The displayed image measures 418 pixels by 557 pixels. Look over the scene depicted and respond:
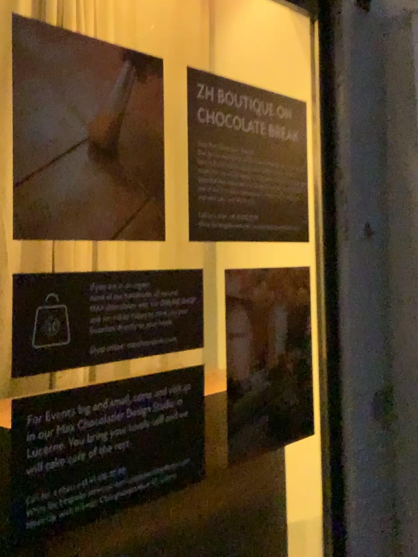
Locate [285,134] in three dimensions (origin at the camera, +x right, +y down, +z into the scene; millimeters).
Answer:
(267, -503, 2468)

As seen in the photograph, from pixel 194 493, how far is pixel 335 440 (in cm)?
72

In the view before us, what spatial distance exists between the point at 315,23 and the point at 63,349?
161 centimetres

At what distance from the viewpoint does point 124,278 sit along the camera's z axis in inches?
75.2

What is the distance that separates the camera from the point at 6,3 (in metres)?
2.37

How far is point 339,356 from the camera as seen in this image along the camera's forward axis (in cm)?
269

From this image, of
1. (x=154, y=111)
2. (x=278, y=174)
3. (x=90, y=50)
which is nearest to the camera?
(x=90, y=50)

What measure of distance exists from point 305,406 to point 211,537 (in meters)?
0.56

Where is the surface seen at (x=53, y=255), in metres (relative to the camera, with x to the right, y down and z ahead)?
(-0.44, -0.07, 2.06)

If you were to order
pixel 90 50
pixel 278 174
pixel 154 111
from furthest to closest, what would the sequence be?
pixel 278 174 → pixel 154 111 → pixel 90 50

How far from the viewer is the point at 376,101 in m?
2.82

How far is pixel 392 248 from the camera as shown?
288 centimetres

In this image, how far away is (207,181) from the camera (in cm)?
216

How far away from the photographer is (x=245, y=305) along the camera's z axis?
2.29 metres

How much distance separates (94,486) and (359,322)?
130 cm

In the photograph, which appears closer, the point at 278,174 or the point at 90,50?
the point at 90,50

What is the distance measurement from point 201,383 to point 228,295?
28cm

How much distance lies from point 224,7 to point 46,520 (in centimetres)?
228

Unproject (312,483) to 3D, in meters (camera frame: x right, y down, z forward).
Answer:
(0.40, 0.78, 2.82)

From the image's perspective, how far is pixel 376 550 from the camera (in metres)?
2.81

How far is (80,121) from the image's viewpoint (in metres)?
1.79
